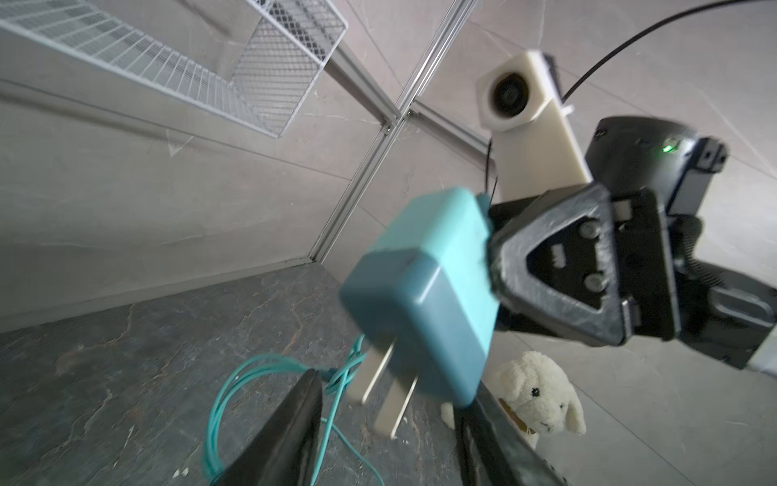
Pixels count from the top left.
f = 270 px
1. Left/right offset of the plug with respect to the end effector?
7 mm right
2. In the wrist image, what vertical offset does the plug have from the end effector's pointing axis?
49 mm up
